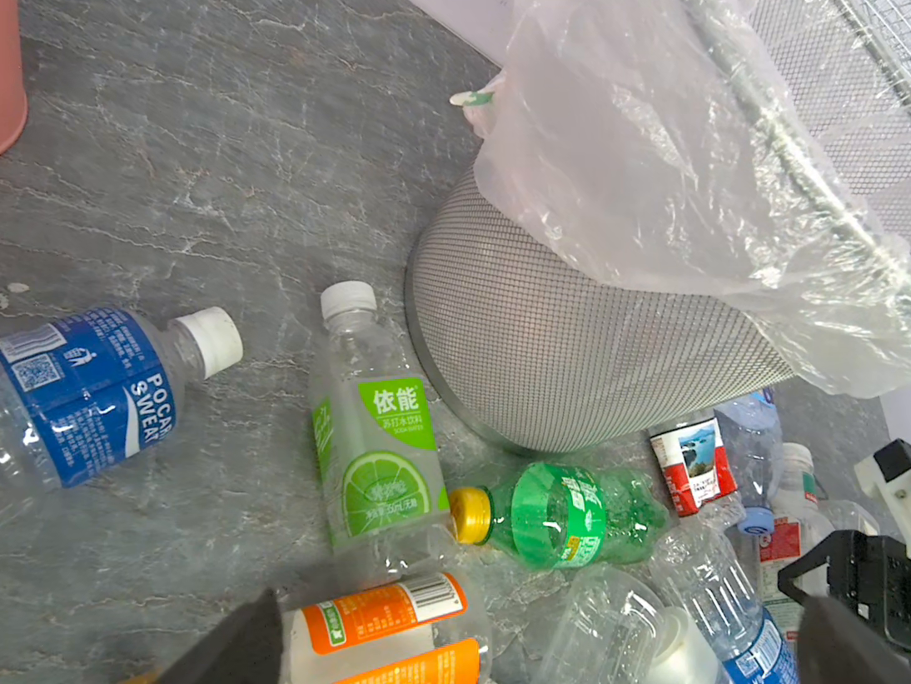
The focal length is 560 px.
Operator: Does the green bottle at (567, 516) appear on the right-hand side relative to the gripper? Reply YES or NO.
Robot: YES
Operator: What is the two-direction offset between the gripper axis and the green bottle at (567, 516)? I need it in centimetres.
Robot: To center the green bottle at (567, 516) on the tool axis, the gripper moves 2.9 cm right and 17.4 cm down.
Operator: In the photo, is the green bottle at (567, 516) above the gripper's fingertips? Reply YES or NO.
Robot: YES.
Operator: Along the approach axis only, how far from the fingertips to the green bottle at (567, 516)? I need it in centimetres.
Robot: Moving straight along its axis, the tool tip reaches the level of the green bottle at (567, 516) after 19.8 cm.
